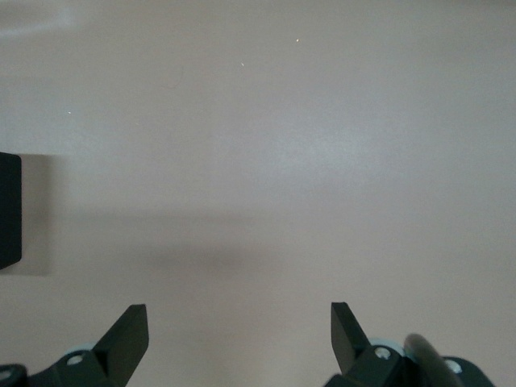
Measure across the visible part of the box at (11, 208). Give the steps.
True size ≈ 22.3 cm
Opposite edges: (11, 154), (11, 265)
Size in pixels = 265 - 154 = 111 px
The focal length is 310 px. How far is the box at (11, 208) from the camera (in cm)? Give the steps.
Distance = focal length * true size / size in pixels = 310 * 22.3 / 111 = 62.3 cm
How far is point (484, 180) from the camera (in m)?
0.598
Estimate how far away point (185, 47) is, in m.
0.602
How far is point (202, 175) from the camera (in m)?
0.620
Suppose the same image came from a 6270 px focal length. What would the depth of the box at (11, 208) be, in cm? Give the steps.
Distance = focal length * true size / size in pixels = 6270 * 22.3 / 111 = 1259.6 cm
